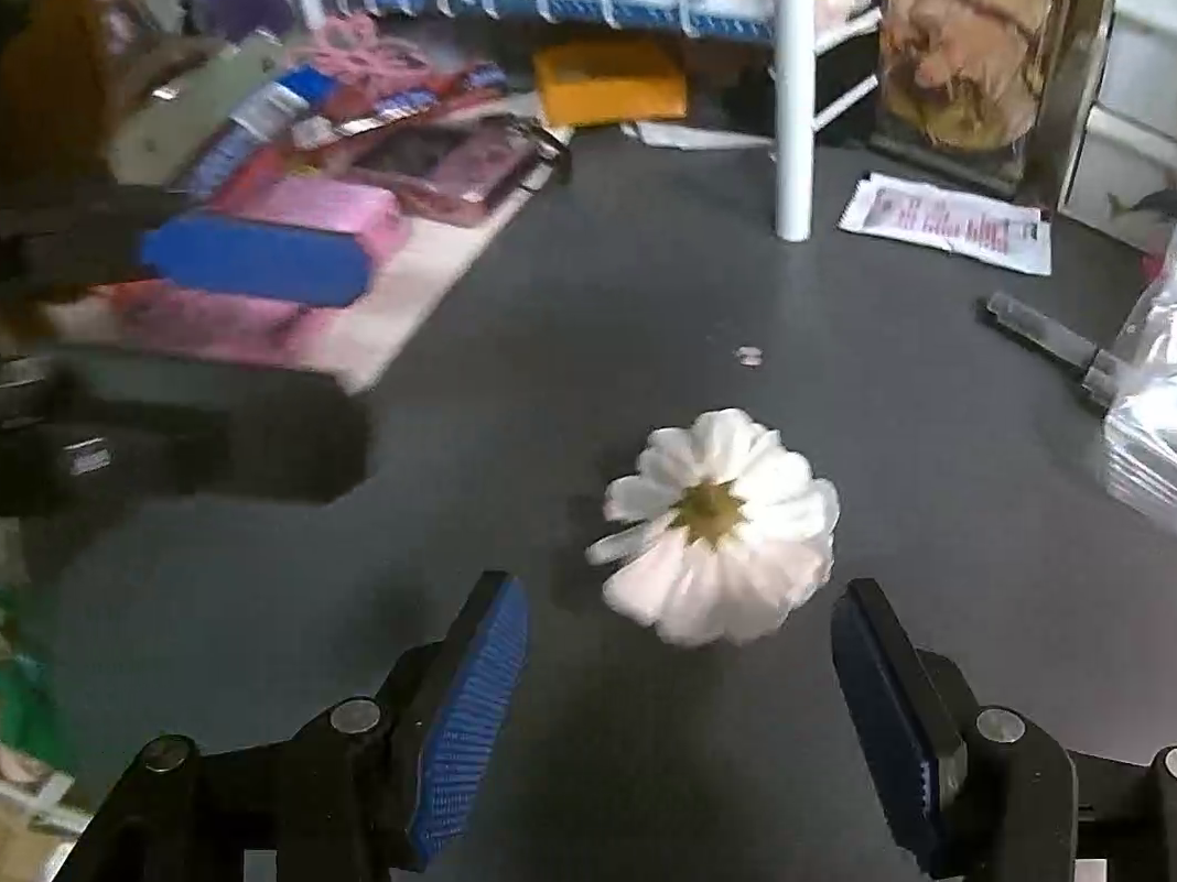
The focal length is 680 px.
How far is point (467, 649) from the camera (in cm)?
9.0
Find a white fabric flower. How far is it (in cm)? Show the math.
Location: (723, 548)
Endpoints: (643, 625), (785, 449)
Size in the image = sqrt((785 - 643)^2 + (625 - 449)^2) = 226 px
Physical size ≈ 5.2 cm
Distance = focal length * physical size / size in the image = 680 * 5.2 / 226 = 15.6 cm
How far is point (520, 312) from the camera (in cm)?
23.6
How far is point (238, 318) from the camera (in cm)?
20.8
